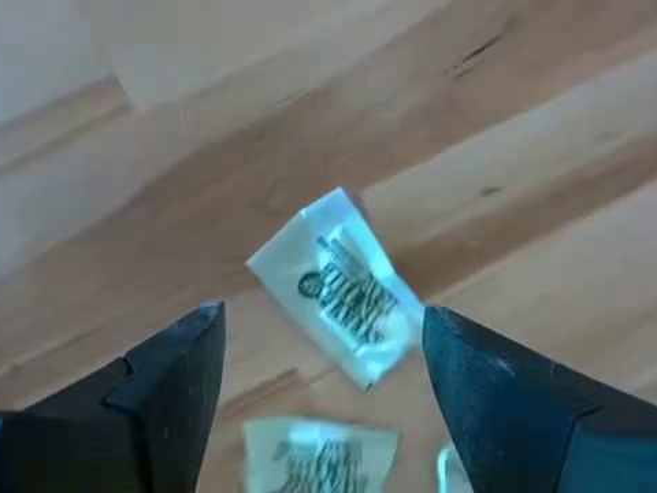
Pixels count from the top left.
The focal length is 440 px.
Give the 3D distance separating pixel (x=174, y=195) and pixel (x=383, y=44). approximately 7.0 cm
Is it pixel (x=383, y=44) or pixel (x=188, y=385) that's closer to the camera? pixel (x=188, y=385)
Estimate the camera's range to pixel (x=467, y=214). approximately 14.6 cm
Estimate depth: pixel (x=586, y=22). approximately 14.0 cm
